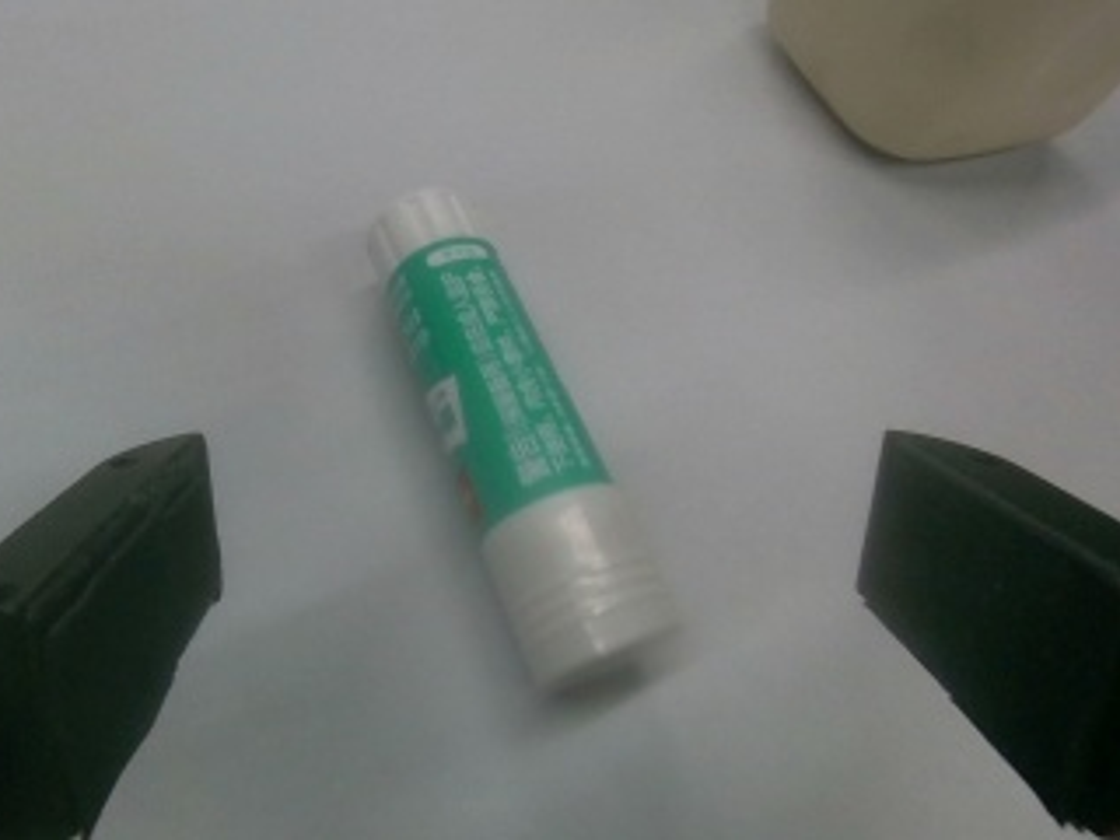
the glue stick span across: 1 inch.
depth reading for the glue stick: 5 inches.
